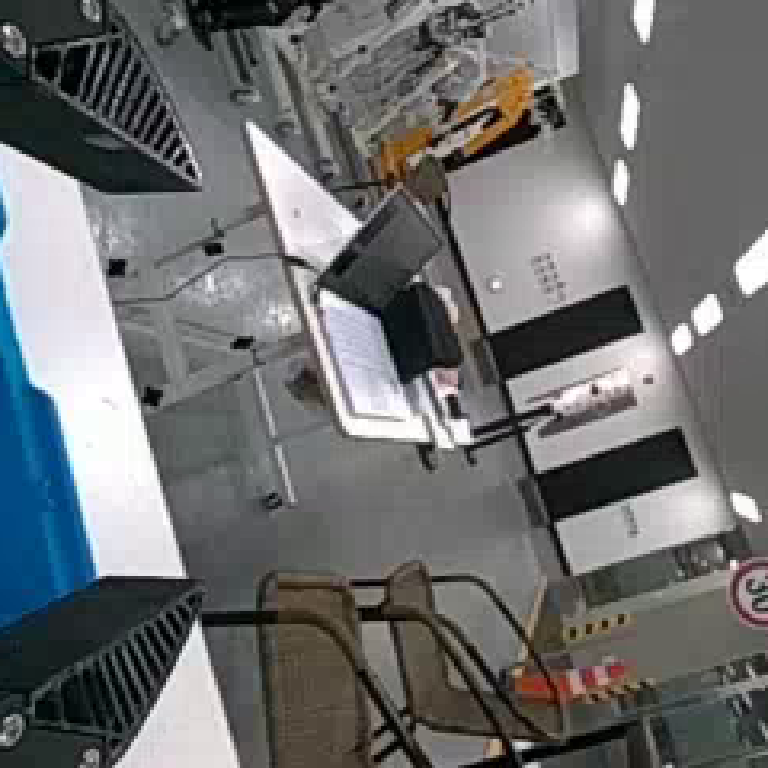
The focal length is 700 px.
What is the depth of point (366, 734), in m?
1.475
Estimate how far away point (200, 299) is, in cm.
242.1
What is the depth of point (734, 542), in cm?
895.0
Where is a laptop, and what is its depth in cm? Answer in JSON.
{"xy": [395, 244], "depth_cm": 134.5}
